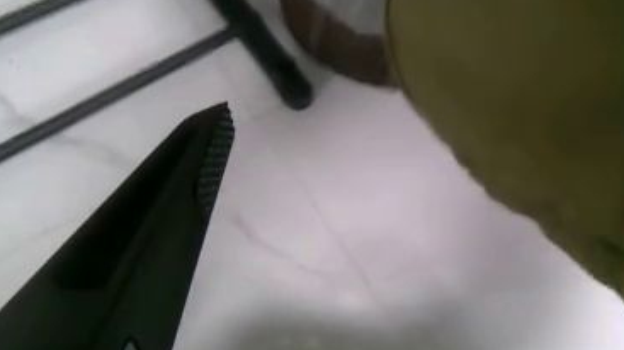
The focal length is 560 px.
estimated depth of the point at 291,48:
0.771 m.
the point at 296,141 observed depth:
0.748 m.
the point at 381,225 depth from viewpoint:
0.736 m.
estimated 3D distance, the point at 561,282 to the point at 60,0:
0.773 m.
